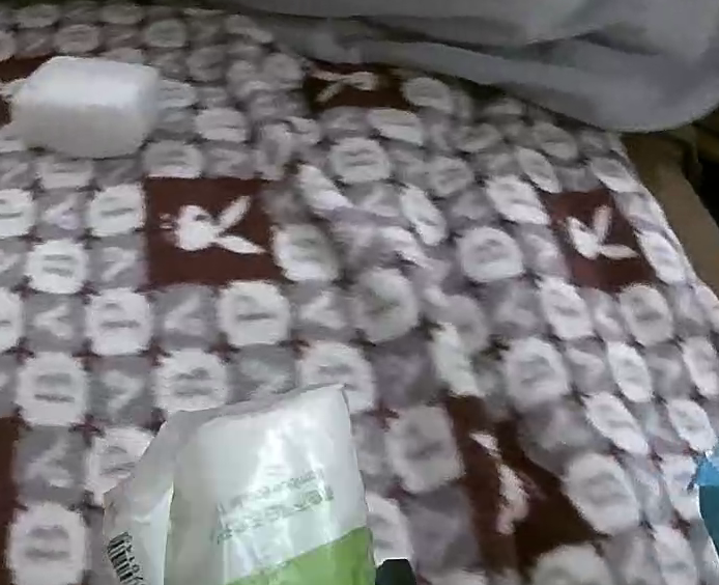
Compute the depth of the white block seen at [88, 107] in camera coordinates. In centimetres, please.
24.6
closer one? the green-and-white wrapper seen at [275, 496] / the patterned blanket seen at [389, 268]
green-and-white wrapper
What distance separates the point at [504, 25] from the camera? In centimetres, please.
29.7
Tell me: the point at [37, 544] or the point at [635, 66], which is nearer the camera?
point at [37, 544]
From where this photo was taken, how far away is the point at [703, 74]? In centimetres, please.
32.1
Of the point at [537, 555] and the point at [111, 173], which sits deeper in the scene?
point at [111, 173]
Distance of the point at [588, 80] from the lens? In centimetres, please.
31.7
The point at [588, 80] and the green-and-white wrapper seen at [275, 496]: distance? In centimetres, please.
30.1
